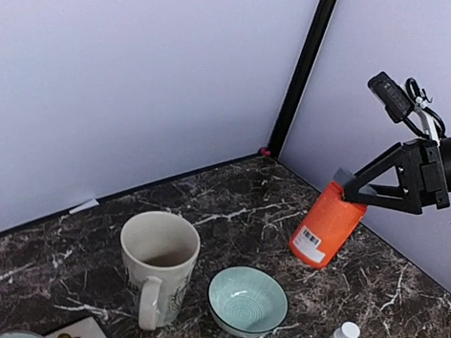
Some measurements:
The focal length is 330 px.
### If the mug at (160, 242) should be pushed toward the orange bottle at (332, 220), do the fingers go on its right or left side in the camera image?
Left

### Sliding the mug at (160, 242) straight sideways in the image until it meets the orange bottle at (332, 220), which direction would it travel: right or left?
Right

